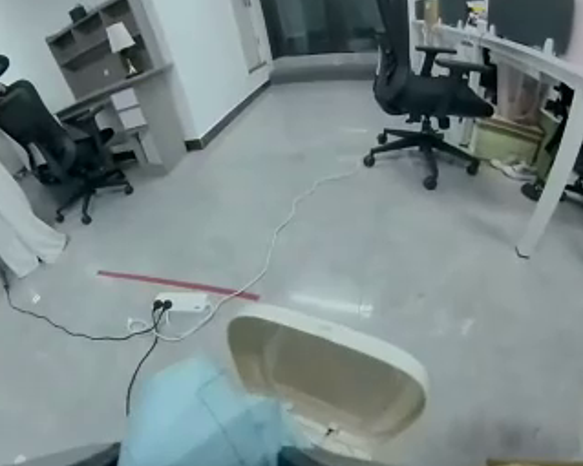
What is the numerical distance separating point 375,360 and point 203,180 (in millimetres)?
1729

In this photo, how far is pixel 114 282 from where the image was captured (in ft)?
3.546

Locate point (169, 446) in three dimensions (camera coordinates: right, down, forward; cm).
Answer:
(-3.7, 6.9, 6.5)

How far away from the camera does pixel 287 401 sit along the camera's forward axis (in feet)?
1.045

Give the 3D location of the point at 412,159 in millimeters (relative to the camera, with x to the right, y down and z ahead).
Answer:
(725, -450, 1745)

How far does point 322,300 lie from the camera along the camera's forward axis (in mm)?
964

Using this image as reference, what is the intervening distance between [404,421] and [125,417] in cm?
82.9

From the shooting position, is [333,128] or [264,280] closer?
[264,280]

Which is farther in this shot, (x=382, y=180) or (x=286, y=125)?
(x=286, y=125)

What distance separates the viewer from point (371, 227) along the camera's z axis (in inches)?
49.72

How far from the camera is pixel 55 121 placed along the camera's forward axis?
1.300m

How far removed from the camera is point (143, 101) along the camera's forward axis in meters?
1.626

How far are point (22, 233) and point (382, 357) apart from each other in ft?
5.977

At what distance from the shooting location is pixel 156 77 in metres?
1.714

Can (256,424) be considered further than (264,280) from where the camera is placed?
No

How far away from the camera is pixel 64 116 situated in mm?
1620

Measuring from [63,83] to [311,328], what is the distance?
2.797 m

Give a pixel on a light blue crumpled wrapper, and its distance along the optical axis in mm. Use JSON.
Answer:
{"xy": [205, 455], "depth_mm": 67}
